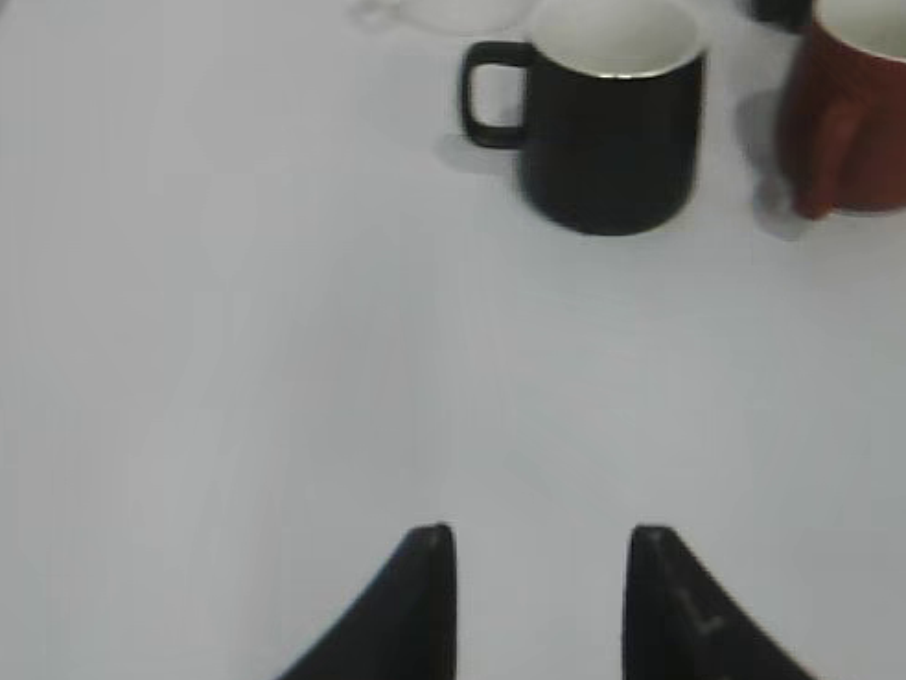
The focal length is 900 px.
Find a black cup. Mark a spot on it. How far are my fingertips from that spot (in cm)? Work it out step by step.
Where the fingertips would meet: pixel (534, 588), depth ~ 12.0 cm
Black cup: pixel (606, 104), depth ~ 38.6 cm
Ahead = object depth - fingertip depth = 38.6 - 12.0 = 26.6 cm
Right of the fingertips ~ 3.6 cm
Down from the fingertips ~ -13.6 cm
Distance = sqrt(ahead**2 + right**2 + down**2) = sqrt(26.6**2 + 3.6**2 + (-13.6)**2) = 30.1 cm
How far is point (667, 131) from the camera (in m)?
0.404
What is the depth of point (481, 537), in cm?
32.3
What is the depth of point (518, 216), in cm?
44.2
